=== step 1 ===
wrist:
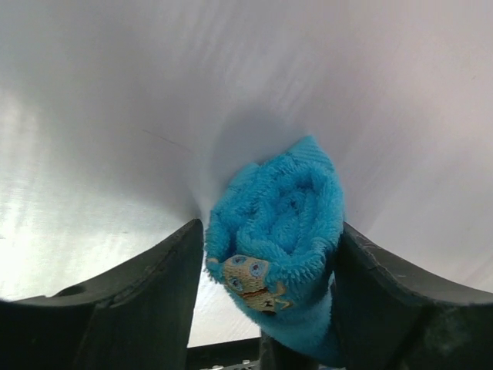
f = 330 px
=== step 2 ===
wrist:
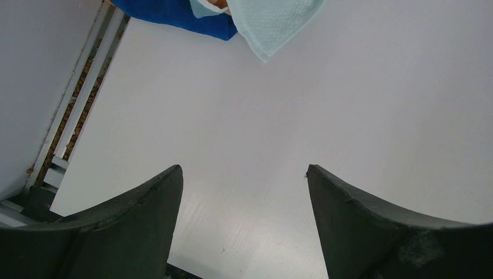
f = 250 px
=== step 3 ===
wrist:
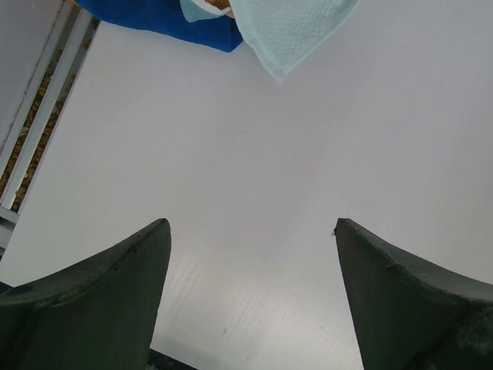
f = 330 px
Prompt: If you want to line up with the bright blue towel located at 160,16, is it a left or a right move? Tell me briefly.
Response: The answer is left.

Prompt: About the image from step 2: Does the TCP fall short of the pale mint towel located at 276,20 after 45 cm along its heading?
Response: no

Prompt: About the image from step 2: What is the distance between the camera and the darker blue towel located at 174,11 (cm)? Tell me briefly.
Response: That's 28.5 cm.

